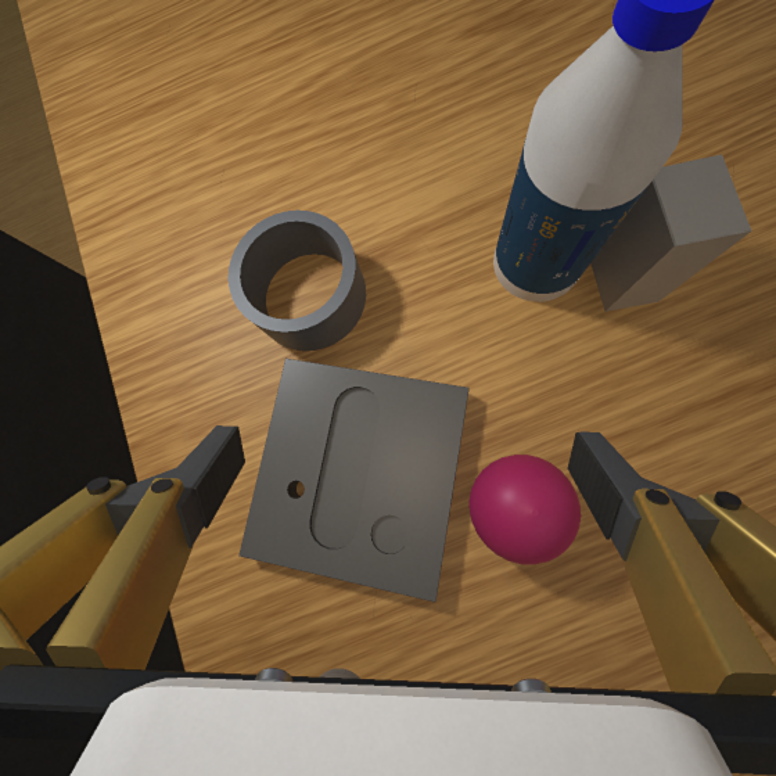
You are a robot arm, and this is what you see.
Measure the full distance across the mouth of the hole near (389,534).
2.6 centimetres
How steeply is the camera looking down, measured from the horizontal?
77°
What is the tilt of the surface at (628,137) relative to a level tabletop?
62°
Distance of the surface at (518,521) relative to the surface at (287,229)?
25.8 centimetres
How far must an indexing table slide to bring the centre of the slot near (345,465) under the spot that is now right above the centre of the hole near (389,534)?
5.6 centimetres
